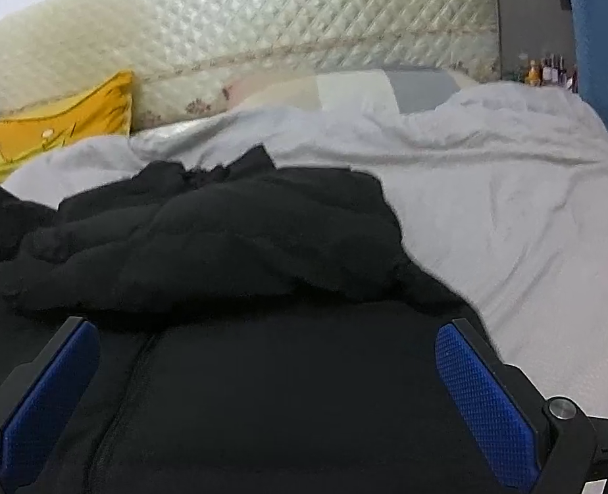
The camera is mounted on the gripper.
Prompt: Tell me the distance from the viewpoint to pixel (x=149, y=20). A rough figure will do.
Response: I'd estimate 0.97 m.

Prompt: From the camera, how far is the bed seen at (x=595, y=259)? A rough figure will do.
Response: 0.38 m from the camera.

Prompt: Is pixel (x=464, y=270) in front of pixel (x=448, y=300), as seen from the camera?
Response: No.

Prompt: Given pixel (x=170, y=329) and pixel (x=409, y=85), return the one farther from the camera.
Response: Pixel (x=409, y=85), by depth.

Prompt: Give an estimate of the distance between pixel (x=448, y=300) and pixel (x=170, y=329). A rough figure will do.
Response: That's roughly 0.24 m.

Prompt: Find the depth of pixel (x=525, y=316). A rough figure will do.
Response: 0.34 m or so.

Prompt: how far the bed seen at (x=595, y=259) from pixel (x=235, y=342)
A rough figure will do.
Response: 0.41 m

